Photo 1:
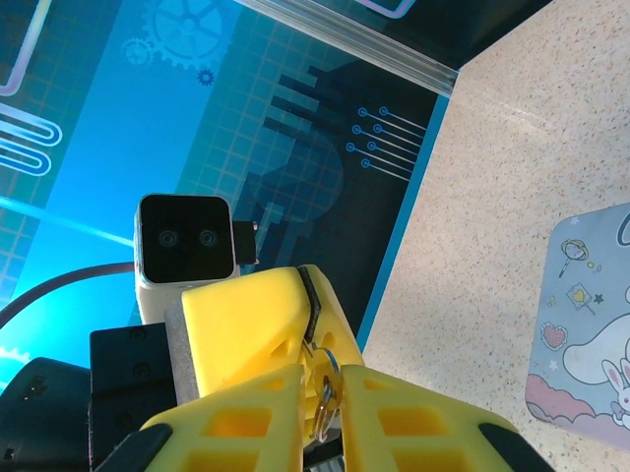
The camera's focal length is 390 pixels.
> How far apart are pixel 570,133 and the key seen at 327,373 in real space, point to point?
40.3cm.
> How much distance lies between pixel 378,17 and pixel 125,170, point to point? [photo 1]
52.3cm.
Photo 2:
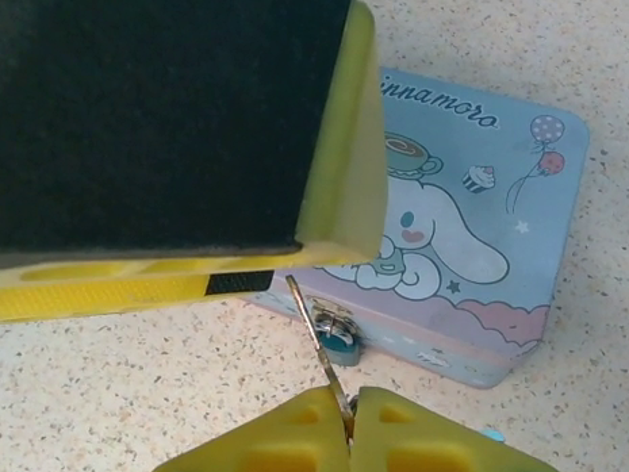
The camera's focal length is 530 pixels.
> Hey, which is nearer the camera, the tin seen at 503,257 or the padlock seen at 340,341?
The tin.
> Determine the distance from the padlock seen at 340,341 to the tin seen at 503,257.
8.8cm.
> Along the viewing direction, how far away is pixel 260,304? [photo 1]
9.9cm.
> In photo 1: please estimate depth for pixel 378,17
67.7cm.
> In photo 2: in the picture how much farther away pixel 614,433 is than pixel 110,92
20.4cm.
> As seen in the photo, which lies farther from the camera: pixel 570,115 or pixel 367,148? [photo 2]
Pixel 570,115.
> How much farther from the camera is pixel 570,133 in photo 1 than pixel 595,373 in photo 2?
11.7cm.
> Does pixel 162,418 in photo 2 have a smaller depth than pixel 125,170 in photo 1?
Yes.
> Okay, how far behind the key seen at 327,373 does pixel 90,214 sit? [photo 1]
56.5cm.
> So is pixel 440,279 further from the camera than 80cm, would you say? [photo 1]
No.
